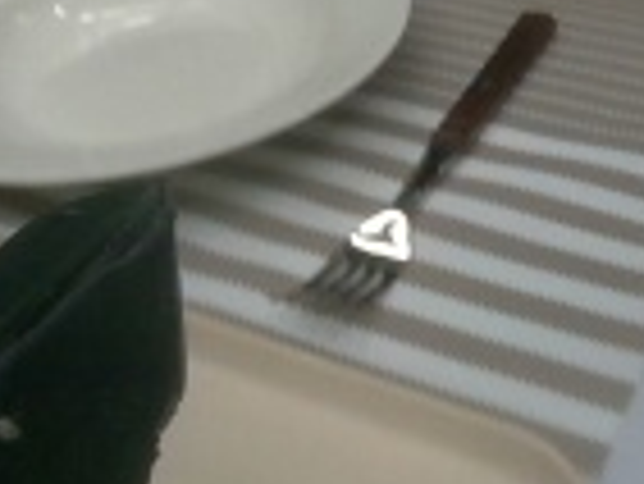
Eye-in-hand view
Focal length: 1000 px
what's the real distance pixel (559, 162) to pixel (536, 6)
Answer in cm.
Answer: 12.1 centimetres
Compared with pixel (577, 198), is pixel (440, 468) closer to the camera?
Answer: yes
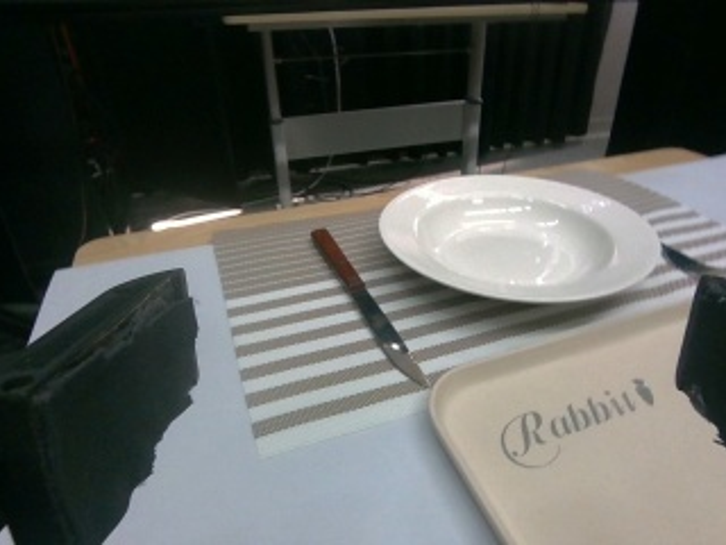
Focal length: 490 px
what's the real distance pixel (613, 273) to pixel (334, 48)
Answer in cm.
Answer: 176.6 centimetres
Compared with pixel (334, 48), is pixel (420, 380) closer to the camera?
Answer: yes
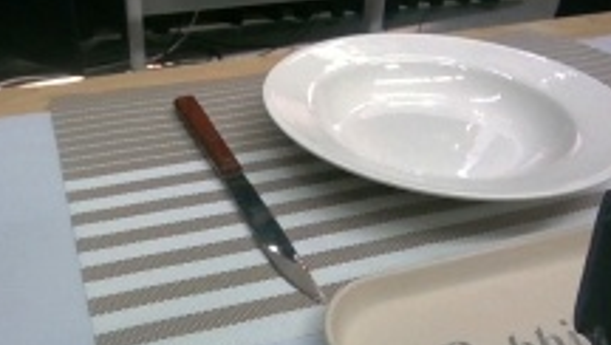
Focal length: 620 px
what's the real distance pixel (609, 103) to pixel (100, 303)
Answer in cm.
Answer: 31.4 centimetres
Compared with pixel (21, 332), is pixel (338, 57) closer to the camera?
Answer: no
